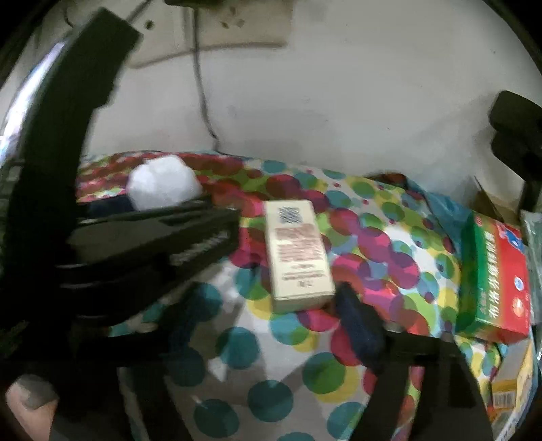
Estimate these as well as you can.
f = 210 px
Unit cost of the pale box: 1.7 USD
**Next: the spot at (x=359, y=194) or the spot at (x=323, y=355), which is closer to the camera?**
I'd say the spot at (x=323, y=355).

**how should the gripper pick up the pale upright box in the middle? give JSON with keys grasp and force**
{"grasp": "pinch the two opposite sides", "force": "gentle"}

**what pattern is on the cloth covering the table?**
It has multicoloured polka dots on a pale background.

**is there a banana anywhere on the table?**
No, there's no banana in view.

**From this vantage point, how far off is the spot at (x=252, y=230)?**
It's about 15.0 centimeters away.

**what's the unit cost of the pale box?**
1.7 USD

**At what distance from the camera does the cream box at (x=294, y=254) appear?**
It's 10.4 centimeters away.

**Tell me the distance from the viewpoint to the spot at (x=254, y=201).**
16.7 centimeters or so.

